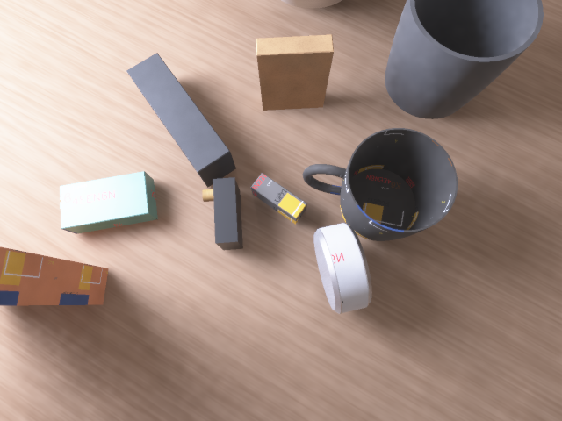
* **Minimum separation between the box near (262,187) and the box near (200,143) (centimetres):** 3.5
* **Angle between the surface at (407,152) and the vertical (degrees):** 3
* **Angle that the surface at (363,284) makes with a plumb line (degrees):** 60
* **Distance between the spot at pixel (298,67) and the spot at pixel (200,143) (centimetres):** 12.8
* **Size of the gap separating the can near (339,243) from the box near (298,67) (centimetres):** 15.7
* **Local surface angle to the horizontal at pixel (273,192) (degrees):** 0
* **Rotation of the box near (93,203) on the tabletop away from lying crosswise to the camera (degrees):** 10
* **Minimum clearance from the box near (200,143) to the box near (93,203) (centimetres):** 4.6
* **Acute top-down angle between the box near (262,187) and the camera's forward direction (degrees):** 52
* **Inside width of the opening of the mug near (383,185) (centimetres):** 9.7
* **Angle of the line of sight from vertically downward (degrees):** 14
